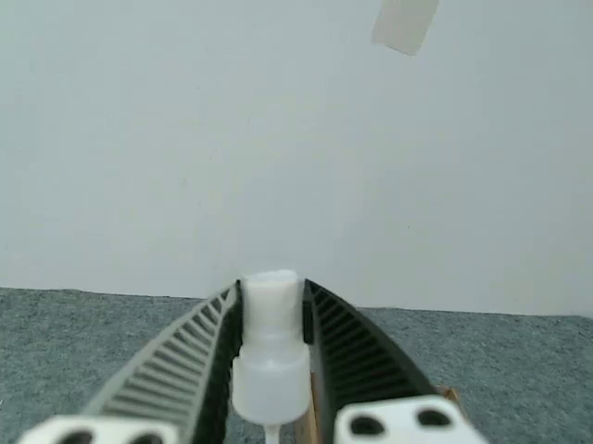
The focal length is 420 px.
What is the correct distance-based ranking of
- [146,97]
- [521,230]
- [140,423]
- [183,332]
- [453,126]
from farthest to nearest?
[521,230]
[453,126]
[146,97]
[183,332]
[140,423]

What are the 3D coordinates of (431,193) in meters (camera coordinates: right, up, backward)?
(0.161, 0.038, -0.497)

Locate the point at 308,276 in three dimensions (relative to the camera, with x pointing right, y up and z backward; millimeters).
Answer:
(16, -63, -522)

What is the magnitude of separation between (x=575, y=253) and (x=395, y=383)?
612 mm

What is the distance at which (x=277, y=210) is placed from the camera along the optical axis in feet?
1.555

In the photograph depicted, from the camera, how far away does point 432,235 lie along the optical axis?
20.65 inches

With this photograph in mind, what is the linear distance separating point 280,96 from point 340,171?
107mm

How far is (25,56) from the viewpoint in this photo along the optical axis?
36.5cm

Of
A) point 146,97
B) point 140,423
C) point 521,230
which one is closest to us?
point 140,423

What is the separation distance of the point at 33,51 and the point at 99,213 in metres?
0.161

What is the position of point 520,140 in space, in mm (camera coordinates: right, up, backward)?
(258, 98, -481)

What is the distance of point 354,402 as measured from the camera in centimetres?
8.0

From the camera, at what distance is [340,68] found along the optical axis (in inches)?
16.25

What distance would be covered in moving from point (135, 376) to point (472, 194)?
491 millimetres

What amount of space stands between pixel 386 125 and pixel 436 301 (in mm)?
267

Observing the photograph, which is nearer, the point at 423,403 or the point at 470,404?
the point at 423,403

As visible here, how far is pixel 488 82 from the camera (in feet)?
1.451

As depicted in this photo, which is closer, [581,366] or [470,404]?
[470,404]

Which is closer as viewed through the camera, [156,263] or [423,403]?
[423,403]

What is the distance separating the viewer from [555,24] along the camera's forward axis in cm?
42.1

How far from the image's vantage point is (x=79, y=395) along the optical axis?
0.339m

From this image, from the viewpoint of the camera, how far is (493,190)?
50.7 cm

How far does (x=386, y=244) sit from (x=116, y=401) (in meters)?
0.466
